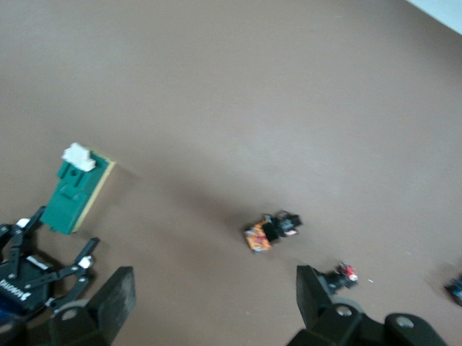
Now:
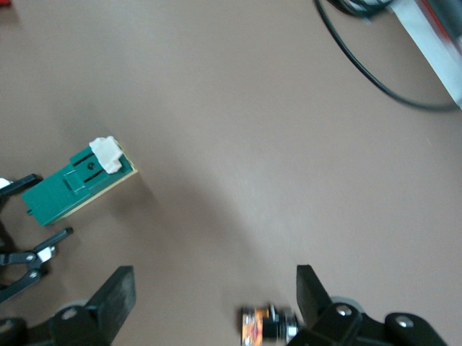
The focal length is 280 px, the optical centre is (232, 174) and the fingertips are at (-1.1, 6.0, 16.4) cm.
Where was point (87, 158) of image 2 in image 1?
[68, 169]
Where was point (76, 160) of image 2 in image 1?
[60, 174]
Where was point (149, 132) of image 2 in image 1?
[108, 127]
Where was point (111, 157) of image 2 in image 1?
[82, 158]
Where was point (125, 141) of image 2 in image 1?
[94, 143]
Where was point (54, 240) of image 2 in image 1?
[87, 250]
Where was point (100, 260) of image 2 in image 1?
[131, 251]
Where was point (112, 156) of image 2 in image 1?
[82, 157]
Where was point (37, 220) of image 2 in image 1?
[61, 234]
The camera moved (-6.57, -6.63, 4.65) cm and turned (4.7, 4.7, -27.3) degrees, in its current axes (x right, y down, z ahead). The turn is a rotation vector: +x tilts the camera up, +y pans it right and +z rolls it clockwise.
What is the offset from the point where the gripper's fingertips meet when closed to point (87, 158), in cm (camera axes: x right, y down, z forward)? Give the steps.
Match in image 1: (68, 169)
Lens distortion: small
Corrected for the turn = (68, 169) rotated by (-4.7, -4.7, 27.3) degrees = (55, 108)
Disparity in y = 108 − 158 = -50 px
Pixels from centre = 108 − 174 = -66 px
Depth = (focal length × move down − pixels from centre × move ahead) ÷ disparity = (280 × (-6.63) − (-66) × 4.65) ÷ (-50) = (-1856.4 − (-306.9)) ÷ (-50) = -1549.5 ÷ (-50) = 31.0 cm
Right of the camera ≈ -16.2 cm
Down from the camera ≈ -1.7 cm
From the fingertips = (right, down, depth) − fingertips = (-16.2, -1.7, 31.0) − (-1.1, 6.0, 16.4) = (-15.1, -7.7, 14.6) cm
Is that point where the fingertips would close? no
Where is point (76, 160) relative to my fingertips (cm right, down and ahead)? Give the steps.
Match in image 1: (60, 174)
Lens distortion: small
Corrected for the turn = (60, 174) rotated by (-4.7, -4.7, 27.3) degrees = (44, 109)
Disparity in y = 109 − 160 = -51 px
Pixels from centre = 109 − 174 = -65 px
Depth = (focal length × move down − pixels from centre × move ahead) ÷ disparity = (280 × (-6.63) − (-65) × 4.65) ÷ (-51) = (-1856.4 − (-302.25)) ÷ (-51) = -1554.15 ÷ (-51) = 30.5 cm
Right of the camera ≈ -17.2 cm
Down from the camera ≈ -1.5 cm
From the fingertips = (right, down, depth) − fingertips = (-17.2, -1.5, 30.5) − (-1.1, 6.0, 16.4) = (-16.1, -7.5, 14.1) cm
Is that point where the fingertips would close? no
